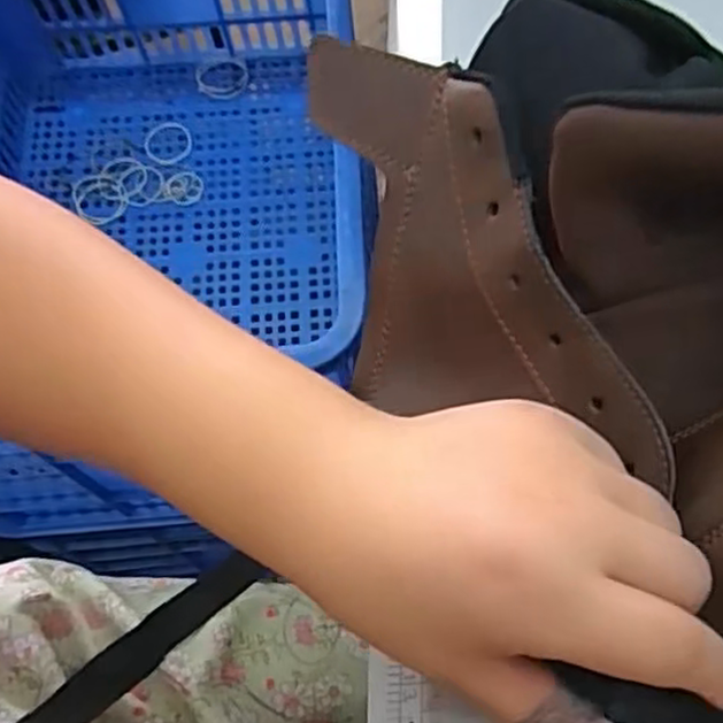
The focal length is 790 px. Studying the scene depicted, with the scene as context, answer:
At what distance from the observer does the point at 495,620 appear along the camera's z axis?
0.188 m

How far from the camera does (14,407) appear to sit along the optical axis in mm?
279

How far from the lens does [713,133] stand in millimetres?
204

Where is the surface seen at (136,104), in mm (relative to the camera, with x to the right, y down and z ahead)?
(-244, -279, 981)

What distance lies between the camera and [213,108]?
3.192 ft

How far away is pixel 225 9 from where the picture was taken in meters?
0.937

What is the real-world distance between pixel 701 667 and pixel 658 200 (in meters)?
0.127

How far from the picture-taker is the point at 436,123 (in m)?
0.279

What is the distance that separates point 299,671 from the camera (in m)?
0.451

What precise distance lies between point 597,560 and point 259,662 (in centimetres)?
32.1

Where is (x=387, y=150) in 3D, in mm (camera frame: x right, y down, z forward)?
(12, -71, 289)

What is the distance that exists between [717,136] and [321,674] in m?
0.364

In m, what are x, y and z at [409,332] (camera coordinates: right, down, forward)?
(0.019, -0.008, 0.287)

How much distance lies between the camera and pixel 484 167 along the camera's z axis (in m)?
0.264

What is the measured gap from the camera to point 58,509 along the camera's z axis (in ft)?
2.484
